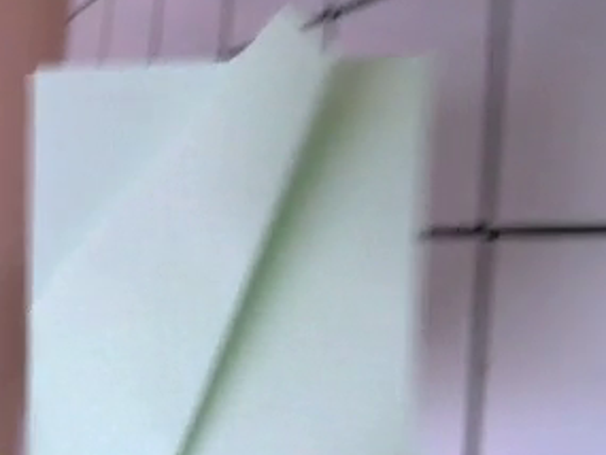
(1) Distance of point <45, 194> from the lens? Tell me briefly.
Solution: Depth: 18.8 centimetres.
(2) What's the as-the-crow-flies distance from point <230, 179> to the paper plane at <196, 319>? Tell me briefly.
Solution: I get 3.1 centimetres.
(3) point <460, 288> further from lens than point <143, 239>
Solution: Yep
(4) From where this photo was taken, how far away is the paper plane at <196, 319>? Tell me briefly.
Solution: Its depth is about 17.6 centimetres.
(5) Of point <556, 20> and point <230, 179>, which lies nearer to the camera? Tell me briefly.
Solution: Point <230, 179>, I think.
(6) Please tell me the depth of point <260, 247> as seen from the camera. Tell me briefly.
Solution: Its depth is about 17.0 centimetres.
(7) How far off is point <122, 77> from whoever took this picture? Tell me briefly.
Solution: I'd estimate 17.8 centimetres.
